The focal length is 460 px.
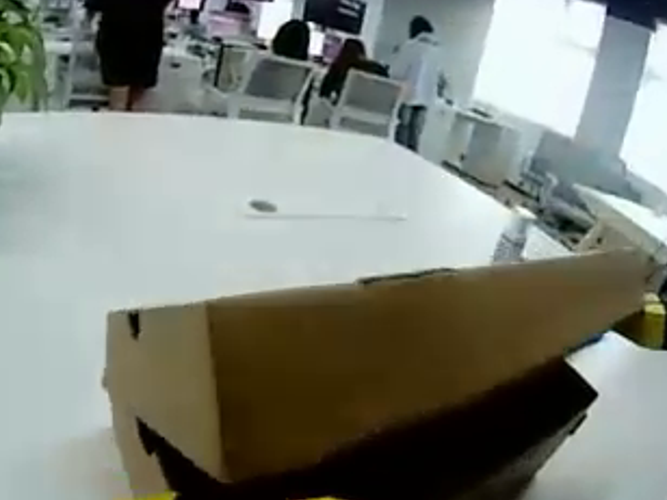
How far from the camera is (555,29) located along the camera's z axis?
461.6 cm

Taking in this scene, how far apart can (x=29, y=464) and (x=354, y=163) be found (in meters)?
0.89

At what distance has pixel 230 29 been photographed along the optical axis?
3290mm

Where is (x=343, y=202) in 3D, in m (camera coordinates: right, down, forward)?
(0.017, -0.077, 0.741)

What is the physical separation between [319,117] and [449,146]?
1730mm

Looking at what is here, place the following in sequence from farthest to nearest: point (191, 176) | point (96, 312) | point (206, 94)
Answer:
point (206, 94)
point (191, 176)
point (96, 312)

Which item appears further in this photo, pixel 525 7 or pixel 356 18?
pixel 525 7

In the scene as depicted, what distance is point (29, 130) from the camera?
736 millimetres

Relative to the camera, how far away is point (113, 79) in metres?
2.46

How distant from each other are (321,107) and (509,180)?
234.2cm

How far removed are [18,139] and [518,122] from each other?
5387 mm

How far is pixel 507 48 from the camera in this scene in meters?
5.18

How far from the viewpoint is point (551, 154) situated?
459.4 cm

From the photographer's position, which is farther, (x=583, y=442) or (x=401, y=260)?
(x=401, y=260)

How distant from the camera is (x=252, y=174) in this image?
75.2 centimetres

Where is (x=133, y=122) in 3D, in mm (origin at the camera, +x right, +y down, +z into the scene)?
(-431, -294, 918)

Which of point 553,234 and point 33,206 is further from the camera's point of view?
point 553,234

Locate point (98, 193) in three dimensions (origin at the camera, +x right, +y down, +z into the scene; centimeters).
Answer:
(-30.5, -8.0, 54.2)

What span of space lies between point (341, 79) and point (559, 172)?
2.67m

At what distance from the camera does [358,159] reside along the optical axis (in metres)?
1.06

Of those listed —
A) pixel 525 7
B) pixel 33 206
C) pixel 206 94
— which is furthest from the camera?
pixel 525 7

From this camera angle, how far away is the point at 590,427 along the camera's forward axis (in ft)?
1.27

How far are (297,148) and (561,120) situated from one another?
475.8cm
